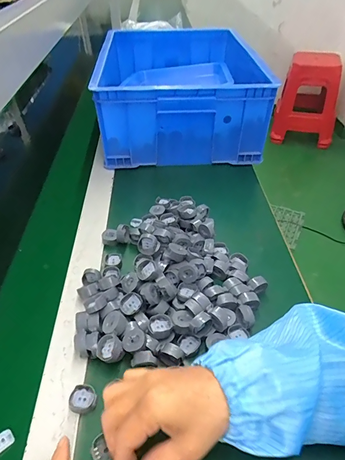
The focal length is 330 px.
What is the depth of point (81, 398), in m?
0.351
